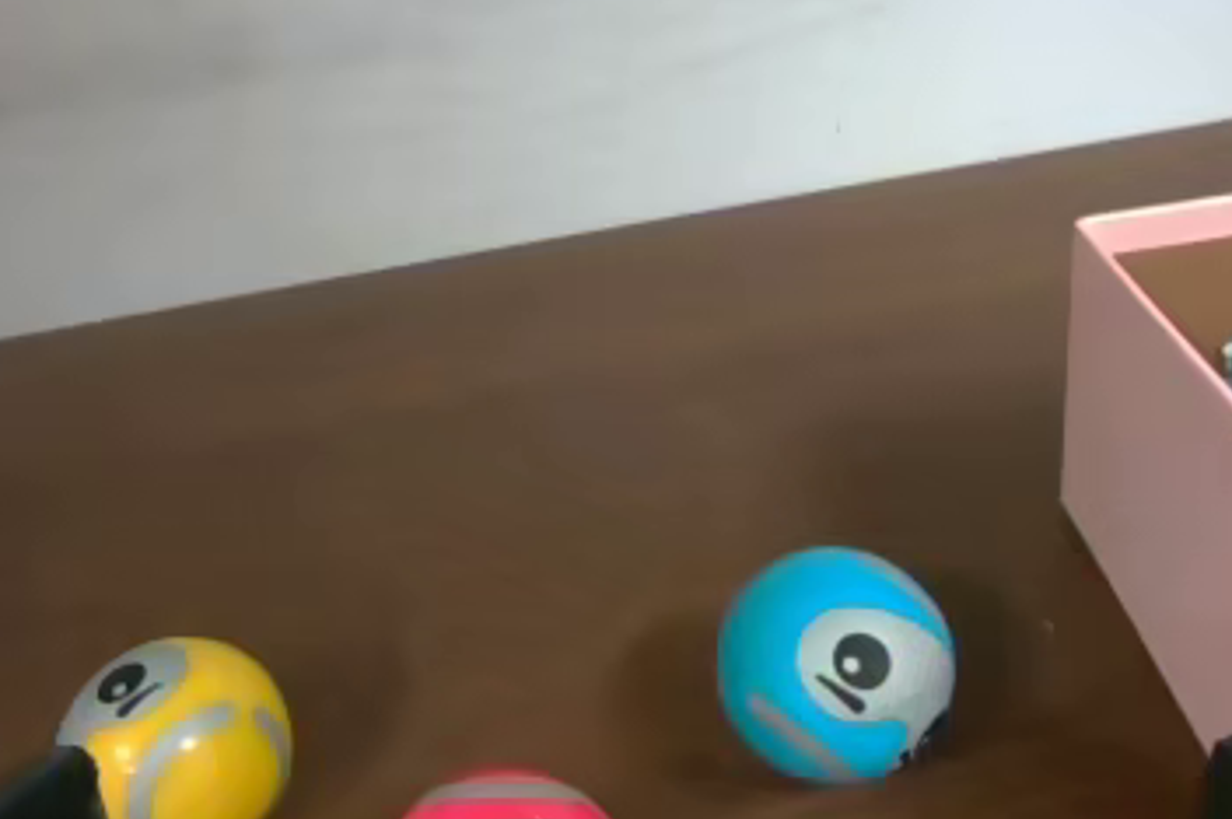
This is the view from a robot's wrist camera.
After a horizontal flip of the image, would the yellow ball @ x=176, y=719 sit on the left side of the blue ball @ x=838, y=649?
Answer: no
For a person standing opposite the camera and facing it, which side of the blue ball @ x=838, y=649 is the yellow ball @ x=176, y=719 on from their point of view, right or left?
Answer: right
